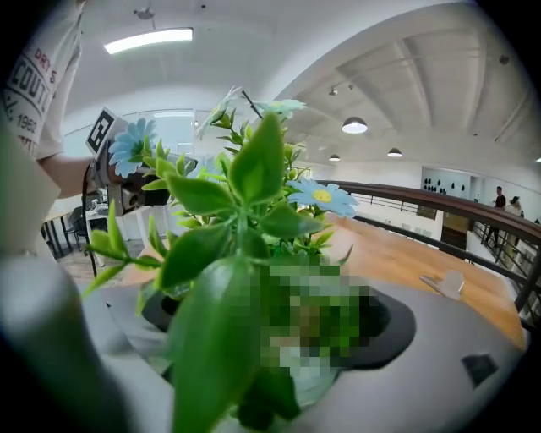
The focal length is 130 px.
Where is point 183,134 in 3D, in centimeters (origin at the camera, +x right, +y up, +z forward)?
(-161.4, 145.7, 186.1)

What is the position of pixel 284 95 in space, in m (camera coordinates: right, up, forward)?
(0.168, 1.567, 1.323)

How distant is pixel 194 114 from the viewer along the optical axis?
6.010 feet

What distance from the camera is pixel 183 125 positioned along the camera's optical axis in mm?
1814

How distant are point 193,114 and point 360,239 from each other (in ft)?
9.873

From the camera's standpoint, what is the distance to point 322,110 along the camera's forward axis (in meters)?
3.416

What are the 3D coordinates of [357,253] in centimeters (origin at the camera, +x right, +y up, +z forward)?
(27.8, -12.6, 35.8)

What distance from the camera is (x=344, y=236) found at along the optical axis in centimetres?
48.5

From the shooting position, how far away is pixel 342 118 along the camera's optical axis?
3.673 m

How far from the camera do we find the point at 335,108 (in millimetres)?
3206

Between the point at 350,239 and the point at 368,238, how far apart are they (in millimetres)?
86

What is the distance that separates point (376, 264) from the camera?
0.961ft

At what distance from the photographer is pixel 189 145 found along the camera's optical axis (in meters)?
1.956

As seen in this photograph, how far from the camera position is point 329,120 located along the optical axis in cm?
395.2
